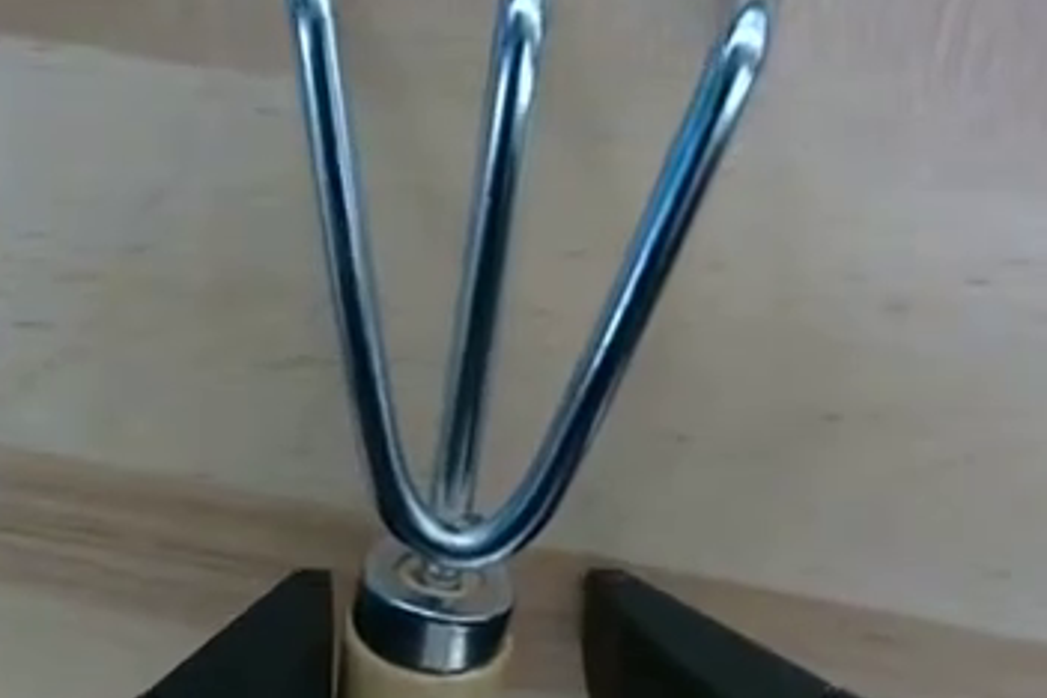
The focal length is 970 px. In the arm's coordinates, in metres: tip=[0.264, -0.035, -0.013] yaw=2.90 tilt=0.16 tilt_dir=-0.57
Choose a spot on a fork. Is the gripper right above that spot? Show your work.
Fork: pixel (478, 311)
Going straight down, the gripper lands at: (479, 614)
Gap right in the picture ≈ 0.000 m
Gap up in the picture ≈ 0.034 m
Picture right, in the arm's axes = (cos(yaw), sin(yaw)) = (cos(2.90), sin(2.90)) = (-0.971, 0.239)
Picture up, in the arm's axes = (-sin(yaw), cos(yaw)) = (-0.239, -0.971)
Move = gap right × picture right + gap up × picture up = 0.000 × (-0.971, 0.239) + 0.034 × (-0.239, -0.971) = (-0.008, -0.033) m
Goal = tip + move = (0.264, -0.035) + (-0.008, -0.033) = (0.256, -0.068) m
Length of the move = √((-0.008)² + (-0.033)²) = 0.034 m
Lined up (within 0.02 m)? 0.034 ≥ 0.02, so no
